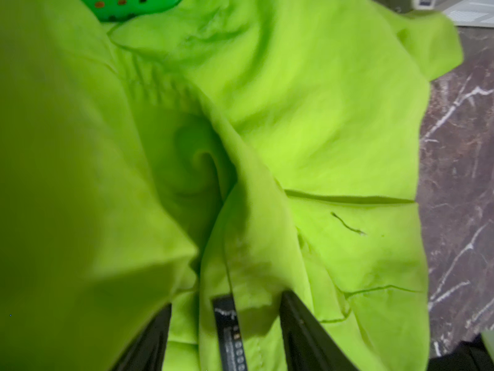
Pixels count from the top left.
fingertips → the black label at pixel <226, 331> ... 0.4 in.
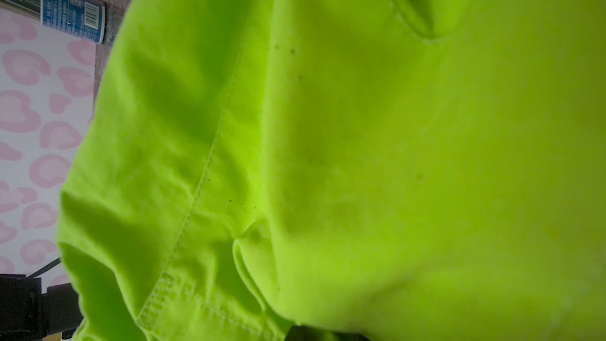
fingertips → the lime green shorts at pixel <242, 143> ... 3.0 in.
